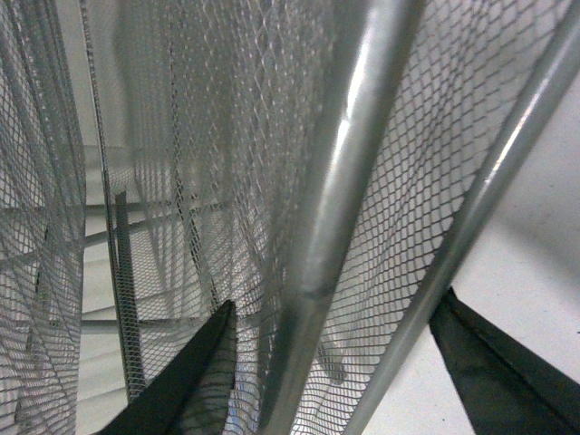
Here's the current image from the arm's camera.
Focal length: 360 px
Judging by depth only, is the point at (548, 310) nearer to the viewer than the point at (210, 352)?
no
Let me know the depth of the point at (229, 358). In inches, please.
I'd estimate 3.5 in.
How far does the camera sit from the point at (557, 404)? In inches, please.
I'd say 2.4 in.
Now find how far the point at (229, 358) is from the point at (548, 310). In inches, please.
About 4.1 in.
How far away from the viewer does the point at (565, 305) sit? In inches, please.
4.4 in or so.
